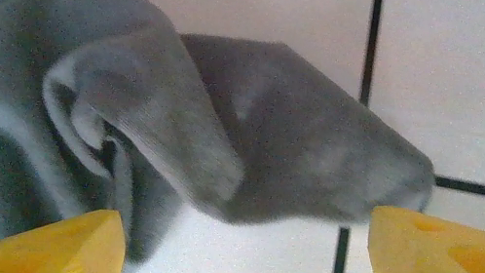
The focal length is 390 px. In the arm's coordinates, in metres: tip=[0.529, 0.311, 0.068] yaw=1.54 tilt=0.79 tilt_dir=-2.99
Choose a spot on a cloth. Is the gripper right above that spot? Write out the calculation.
Cloth: at (72, 104)
Where the gripper would land: (268, 223)
Error right in the image ~ -0.057 m
Error up in the image ~ 0.038 m
Image right, in the arm's axes = (cos(yaw), sin(yaw)) = (cos(1.54), sin(1.54)) = (0.031, 1.000)
Image up, in the arm's axes = (-sin(yaw), cos(yaw)) = (-1.000, 0.031)
Move = error right * image right + error up * image up = -0.057 * (0.031, 1.000) + 0.038 * (-1.000, 0.031) = (-0.040, -0.056) m
Target = tip + move = (0.529, 0.311) + (-0.040, -0.056) = (0.489, 0.255) m
Distance to move = sqrt((-0.040)**2 + (-0.056)**2) = 0.069 m
Lined up (within 0.02 m)? 0.069 >= 0.02, so no
